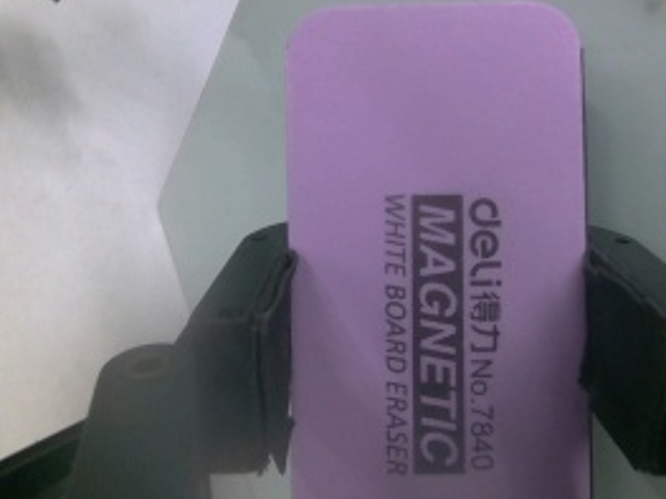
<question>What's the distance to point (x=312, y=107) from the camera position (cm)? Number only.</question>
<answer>8.8</answer>
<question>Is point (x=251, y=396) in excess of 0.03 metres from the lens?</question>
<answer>yes</answer>
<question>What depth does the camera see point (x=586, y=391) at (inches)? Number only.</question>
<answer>3.2</answer>
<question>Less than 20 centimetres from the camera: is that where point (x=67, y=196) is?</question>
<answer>no</answer>
